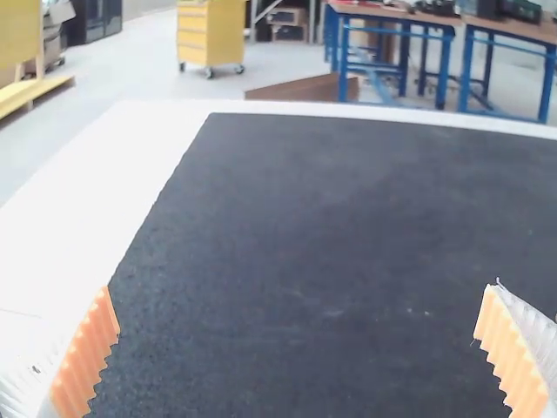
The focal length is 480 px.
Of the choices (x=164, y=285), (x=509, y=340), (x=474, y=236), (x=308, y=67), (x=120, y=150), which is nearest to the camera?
(x=509, y=340)

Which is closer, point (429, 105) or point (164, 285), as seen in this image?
point (164, 285)

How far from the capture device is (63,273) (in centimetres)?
46.1

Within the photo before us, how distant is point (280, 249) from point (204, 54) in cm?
479.3

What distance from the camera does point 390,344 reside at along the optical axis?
385 mm

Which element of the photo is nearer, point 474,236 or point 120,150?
point 474,236

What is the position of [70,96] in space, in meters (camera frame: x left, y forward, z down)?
(2.337, 4.214, -1.236)

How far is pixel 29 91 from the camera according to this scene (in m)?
3.958

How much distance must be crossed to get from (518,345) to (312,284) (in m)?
0.360

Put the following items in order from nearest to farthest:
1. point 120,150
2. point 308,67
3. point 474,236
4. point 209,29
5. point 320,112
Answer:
1. point 474,236
2. point 120,150
3. point 320,112
4. point 209,29
5. point 308,67

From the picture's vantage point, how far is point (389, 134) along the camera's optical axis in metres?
0.876

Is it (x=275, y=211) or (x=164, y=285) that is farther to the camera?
(x=275, y=211)

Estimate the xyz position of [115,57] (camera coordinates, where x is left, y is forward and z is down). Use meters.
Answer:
(2.682, 6.142, -2.334)

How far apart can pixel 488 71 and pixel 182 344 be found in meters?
4.630

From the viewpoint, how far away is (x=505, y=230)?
0.568m

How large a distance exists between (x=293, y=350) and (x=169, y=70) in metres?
5.381

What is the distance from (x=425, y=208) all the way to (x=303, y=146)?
10.41 inches

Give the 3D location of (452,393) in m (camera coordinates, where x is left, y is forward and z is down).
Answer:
(-0.119, 0.334, 0.136)

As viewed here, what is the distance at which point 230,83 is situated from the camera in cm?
467.0

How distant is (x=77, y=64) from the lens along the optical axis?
5.915 metres

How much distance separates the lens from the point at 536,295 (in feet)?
1.459

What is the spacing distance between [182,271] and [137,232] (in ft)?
0.330

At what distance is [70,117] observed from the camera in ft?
11.662
